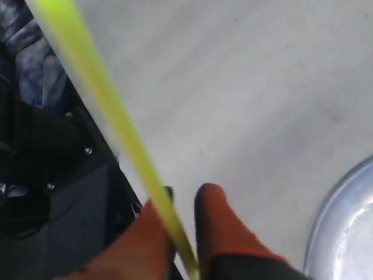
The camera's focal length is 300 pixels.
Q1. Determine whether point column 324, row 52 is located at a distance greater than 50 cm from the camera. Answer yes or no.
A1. no

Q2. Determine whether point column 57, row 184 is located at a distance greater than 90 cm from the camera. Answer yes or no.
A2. no

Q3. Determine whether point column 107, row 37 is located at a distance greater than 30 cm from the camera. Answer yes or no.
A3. yes

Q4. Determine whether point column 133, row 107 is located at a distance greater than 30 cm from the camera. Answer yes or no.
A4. yes

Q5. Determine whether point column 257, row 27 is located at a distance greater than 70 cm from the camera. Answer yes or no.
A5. no

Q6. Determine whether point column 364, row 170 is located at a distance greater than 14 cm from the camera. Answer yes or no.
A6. yes

